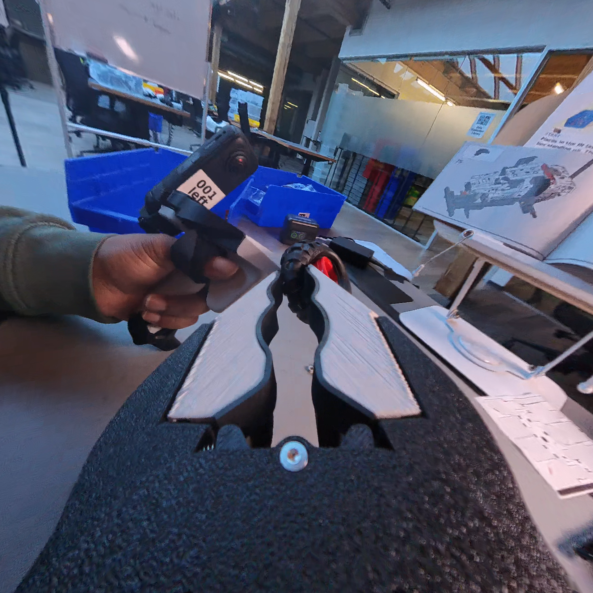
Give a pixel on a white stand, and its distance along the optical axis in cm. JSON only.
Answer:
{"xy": [524, 264], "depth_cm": 29.9}

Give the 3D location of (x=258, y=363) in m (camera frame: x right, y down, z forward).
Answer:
(-0.012, 0.021, 0.077)

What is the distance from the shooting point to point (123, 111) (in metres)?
2.524

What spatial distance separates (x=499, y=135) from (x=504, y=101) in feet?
13.730

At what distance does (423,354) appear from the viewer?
8.1cm

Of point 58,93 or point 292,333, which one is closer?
point 292,333

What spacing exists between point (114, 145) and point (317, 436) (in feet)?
11.819

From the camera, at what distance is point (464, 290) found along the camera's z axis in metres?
0.417

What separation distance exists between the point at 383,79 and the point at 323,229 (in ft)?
17.640

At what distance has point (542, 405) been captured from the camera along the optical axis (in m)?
0.337

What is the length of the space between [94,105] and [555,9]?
4.725 meters

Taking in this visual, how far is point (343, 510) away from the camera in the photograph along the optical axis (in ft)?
0.146

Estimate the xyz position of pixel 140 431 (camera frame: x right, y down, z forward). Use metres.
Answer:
(-0.037, 0.032, 0.060)

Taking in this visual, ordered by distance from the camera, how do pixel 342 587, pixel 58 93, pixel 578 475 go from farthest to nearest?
pixel 58 93, pixel 578 475, pixel 342 587

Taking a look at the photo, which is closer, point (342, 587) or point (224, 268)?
point (342, 587)

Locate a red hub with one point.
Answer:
[325, 269]

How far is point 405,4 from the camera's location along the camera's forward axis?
3939 millimetres

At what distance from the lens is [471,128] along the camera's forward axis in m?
3.338

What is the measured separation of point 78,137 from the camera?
10.360 ft
